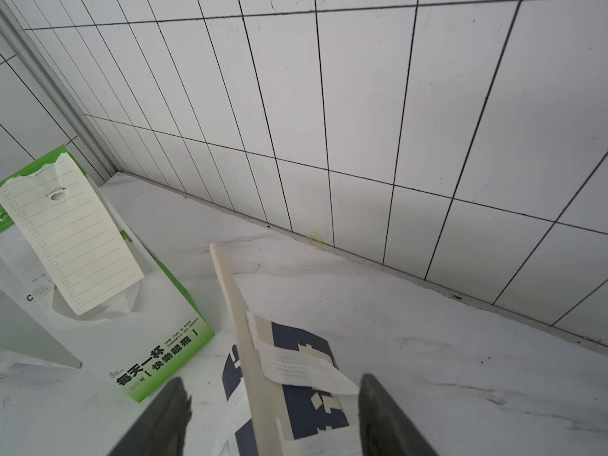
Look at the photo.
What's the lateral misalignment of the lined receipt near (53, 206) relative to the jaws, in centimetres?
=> 20.5 left
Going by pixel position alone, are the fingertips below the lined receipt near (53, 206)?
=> yes
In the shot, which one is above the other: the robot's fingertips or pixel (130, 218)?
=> pixel (130, 218)
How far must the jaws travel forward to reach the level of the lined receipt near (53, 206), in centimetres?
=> 18.8
